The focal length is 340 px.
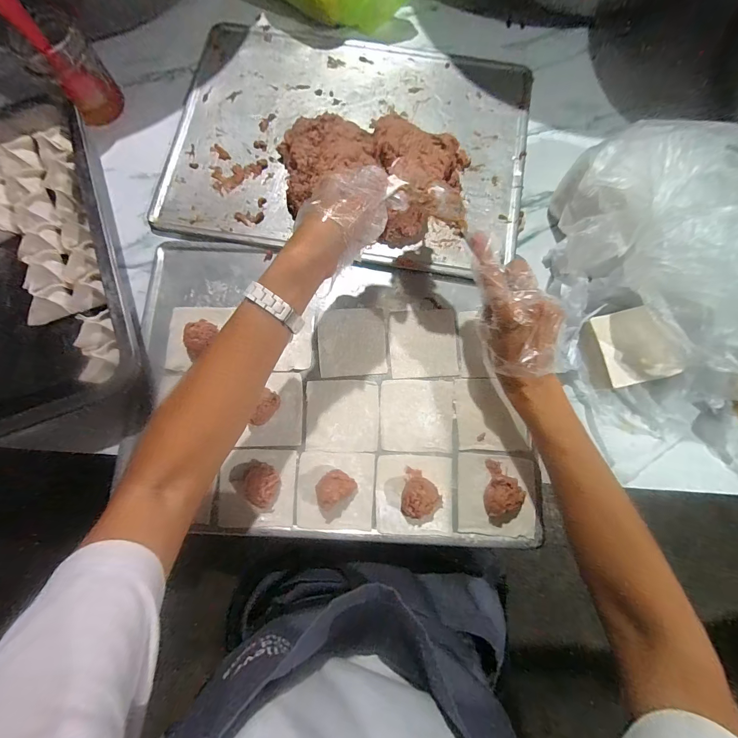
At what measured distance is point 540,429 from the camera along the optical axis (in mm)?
310

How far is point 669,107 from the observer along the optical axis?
45.6 cm

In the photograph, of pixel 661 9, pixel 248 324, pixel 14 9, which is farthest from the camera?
pixel 661 9

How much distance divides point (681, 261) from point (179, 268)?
508 mm

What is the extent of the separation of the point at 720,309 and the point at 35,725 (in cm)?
50.4

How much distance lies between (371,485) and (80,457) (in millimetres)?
305

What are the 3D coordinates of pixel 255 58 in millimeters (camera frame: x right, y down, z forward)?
(-156, -425, 464)

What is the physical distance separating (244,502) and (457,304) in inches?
12.72

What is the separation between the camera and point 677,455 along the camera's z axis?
369 millimetres

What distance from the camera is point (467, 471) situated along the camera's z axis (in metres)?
0.36

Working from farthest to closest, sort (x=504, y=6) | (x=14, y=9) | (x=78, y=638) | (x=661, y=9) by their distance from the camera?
(x=504, y=6) > (x=661, y=9) > (x=14, y=9) > (x=78, y=638)

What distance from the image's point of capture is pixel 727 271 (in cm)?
27.1

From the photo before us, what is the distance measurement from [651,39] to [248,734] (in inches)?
31.54

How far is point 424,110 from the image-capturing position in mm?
457

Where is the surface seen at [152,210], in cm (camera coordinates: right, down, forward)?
(-27.1, -19.7, 42.3)

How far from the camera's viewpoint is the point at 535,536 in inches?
13.55

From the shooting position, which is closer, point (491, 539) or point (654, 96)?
point (491, 539)

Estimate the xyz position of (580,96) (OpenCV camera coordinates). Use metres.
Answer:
(0.288, -0.370, 0.461)

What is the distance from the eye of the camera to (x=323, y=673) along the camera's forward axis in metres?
0.24

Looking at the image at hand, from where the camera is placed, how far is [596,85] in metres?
0.46

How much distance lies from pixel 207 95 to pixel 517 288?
1.587 ft

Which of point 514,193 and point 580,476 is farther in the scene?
point 514,193

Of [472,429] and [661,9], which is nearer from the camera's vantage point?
[472,429]
